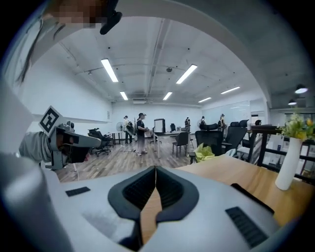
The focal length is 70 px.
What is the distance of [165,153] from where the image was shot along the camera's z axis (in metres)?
2.65

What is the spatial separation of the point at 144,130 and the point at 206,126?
6.357 feet

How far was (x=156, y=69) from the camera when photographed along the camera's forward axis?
8.394 feet

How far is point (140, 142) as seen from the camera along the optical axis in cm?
266.0

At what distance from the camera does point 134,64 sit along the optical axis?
1.88 m

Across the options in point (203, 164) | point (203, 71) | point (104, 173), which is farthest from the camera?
point (203, 71)

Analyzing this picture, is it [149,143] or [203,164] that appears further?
[149,143]

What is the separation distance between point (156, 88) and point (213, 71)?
3.43 m

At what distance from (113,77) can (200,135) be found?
10.148 feet

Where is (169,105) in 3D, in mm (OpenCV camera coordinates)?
(954, -1797, 5384)

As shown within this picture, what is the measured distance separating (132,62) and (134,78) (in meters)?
1.01

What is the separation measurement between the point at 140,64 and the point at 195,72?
104.87 inches

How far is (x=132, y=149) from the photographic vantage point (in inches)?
124.32

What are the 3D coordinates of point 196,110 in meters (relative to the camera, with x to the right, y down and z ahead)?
(3.274, -1.588, 5.681)

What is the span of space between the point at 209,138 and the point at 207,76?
3865 millimetres

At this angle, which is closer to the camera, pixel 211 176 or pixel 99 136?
pixel 211 176

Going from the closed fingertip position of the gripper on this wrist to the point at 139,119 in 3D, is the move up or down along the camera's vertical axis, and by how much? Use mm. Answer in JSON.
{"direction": "up", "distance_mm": 424}

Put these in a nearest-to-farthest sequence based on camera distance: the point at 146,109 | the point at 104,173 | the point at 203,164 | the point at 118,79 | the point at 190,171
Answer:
the point at 190,171 → the point at 203,164 → the point at 104,173 → the point at 118,79 → the point at 146,109

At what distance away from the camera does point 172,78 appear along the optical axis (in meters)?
3.47

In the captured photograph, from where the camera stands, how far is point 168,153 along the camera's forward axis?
263.4 centimetres

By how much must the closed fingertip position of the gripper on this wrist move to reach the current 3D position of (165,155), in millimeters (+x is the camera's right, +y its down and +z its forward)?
(323, 841, 2338)

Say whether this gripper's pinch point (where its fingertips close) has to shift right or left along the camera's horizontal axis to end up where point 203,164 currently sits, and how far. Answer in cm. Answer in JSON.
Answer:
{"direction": "right", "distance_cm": 33.3}

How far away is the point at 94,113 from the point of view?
2.94 m

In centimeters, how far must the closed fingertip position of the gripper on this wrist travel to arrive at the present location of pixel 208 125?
155.9

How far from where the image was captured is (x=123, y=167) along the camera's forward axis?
5.689 ft

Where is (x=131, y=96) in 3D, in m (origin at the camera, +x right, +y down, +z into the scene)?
(-1.752, -2.288, 4.792)

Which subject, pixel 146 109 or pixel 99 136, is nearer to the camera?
pixel 99 136
